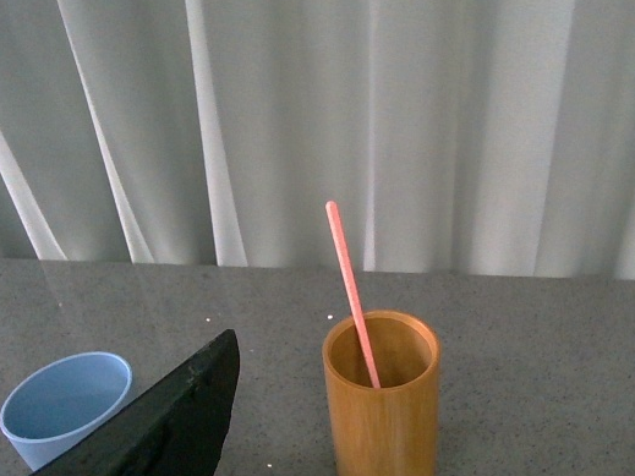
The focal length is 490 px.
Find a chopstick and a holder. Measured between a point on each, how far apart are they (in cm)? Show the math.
Chopstick: pixel (352, 293), depth ≈ 36.0 cm
Holder: pixel (381, 411), depth ≈ 31.4 cm
Gap in the image plane ≈ 7.5 cm
Depth gap = 36.0 - 31.4 = 4.6 cm
Distance = sqrt(gap in the image plane^2 + depth gap^2) = sqrt(7.5^2 + 4.6^2) = 8.8 cm
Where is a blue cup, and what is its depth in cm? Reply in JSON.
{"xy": [66, 406], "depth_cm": 37.0}
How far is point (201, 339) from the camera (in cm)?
54.1
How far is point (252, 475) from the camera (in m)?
0.397
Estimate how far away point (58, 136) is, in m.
0.604
